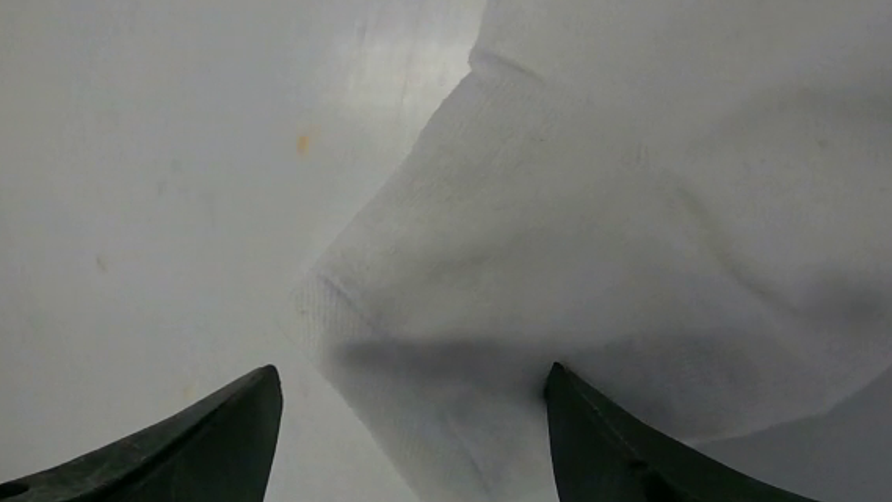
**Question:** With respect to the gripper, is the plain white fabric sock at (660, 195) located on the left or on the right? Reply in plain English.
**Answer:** The plain white fabric sock at (660, 195) is positioned to the gripper's right.

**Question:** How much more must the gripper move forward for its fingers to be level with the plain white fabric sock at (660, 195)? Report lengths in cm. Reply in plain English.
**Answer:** To be level with the plain white fabric sock at (660, 195), the gripper must still advance 1.8 cm.

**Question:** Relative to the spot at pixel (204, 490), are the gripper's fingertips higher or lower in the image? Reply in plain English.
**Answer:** In the image, the gripper's fingertips appear higher than the spot at pixel (204, 490).

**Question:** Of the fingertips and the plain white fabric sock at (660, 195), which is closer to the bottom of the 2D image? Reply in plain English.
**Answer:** The fingertips are closer to the bottom edge than the plain white fabric sock at (660, 195).

